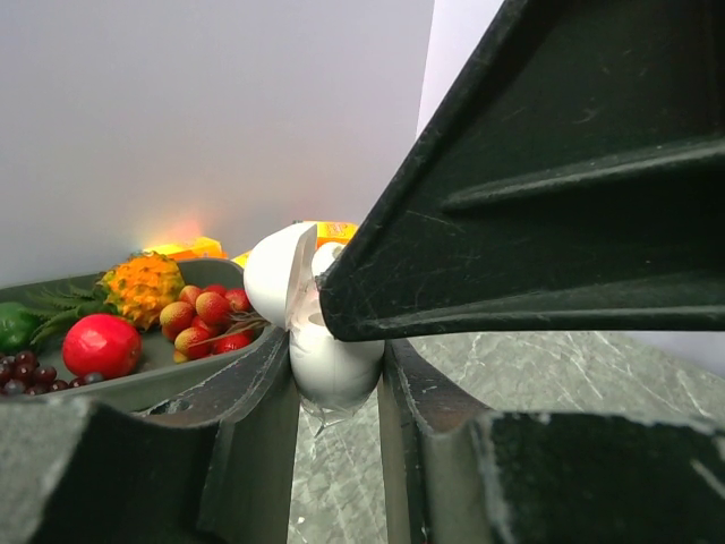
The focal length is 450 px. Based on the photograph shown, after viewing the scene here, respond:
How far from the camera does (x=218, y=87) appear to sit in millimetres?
679

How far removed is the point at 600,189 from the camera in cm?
6.9

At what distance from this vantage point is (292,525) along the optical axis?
398 millimetres

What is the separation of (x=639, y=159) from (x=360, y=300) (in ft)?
0.18

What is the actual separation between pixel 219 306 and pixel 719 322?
1.778 feet

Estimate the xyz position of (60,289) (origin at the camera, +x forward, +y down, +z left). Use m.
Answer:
(0.600, 0.020, 0.411)

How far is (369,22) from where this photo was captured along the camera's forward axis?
31.11 inches

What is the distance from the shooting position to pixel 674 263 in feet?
0.23

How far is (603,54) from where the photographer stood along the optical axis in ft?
0.21

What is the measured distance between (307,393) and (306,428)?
16.26 inches

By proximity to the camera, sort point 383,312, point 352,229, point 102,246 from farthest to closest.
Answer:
point 352,229, point 102,246, point 383,312

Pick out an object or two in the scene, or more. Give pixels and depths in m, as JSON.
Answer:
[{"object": "white charging case", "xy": [330, 363], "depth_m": 0.103}]

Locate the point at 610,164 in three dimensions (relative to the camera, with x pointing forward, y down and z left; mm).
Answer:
(65, -16, -37)

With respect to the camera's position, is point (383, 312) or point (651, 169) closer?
point (651, 169)

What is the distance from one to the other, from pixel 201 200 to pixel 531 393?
23.19 inches

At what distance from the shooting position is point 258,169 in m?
0.79

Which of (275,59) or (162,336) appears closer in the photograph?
(162,336)

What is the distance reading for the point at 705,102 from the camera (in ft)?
0.20
